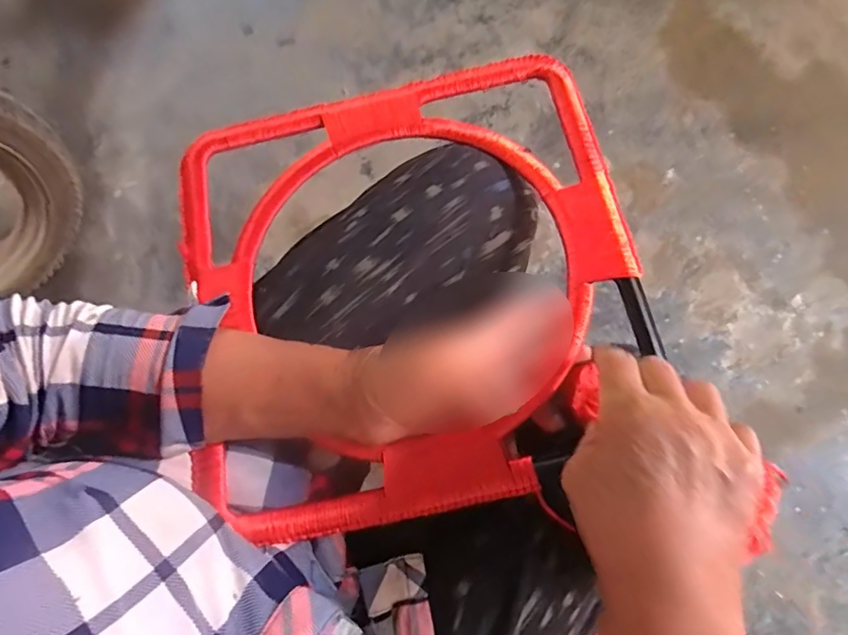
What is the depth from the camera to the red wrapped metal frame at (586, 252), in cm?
38.6
